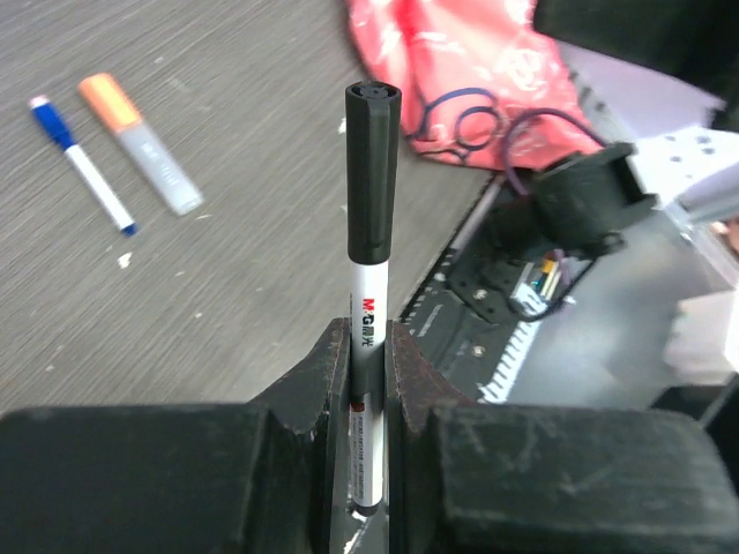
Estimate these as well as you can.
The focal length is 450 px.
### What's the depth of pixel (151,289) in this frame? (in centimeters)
Its depth is about 32.1 cm.

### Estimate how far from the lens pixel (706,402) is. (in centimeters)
The depth is 46.5 cm.

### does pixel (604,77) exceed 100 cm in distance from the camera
No.

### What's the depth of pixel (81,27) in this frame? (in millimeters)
Close to 343 mm.

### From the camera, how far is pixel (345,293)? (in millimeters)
390 mm from the camera.

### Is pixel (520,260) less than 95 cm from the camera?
Yes.

